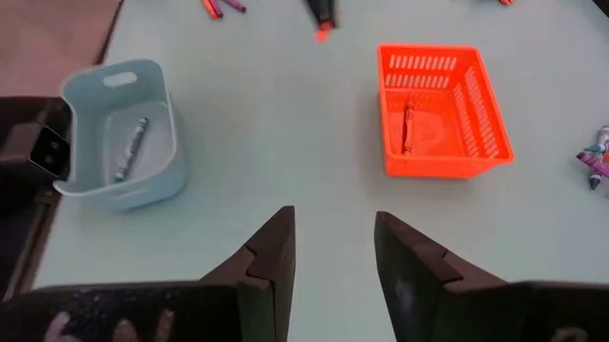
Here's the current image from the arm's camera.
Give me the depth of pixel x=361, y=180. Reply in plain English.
Roughly 33 centimeters.

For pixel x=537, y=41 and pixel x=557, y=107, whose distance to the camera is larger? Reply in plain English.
Pixel x=537, y=41 is the farther one.

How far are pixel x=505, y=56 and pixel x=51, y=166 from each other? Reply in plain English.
About 57 centimeters apart.

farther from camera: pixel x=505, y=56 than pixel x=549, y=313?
Yes.

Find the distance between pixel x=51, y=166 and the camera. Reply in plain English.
Pixel x=51, y=166 sits about 30 centimeters away.

